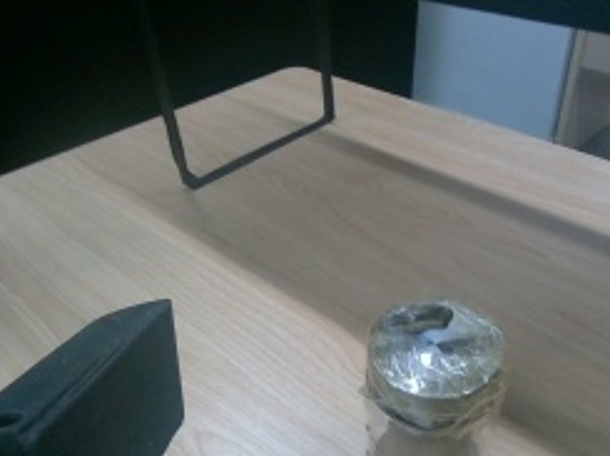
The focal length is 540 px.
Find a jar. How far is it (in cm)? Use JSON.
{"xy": [434, 389], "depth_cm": 26.0}
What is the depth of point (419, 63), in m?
2.028
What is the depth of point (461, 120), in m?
0.809
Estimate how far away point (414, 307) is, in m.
0.283
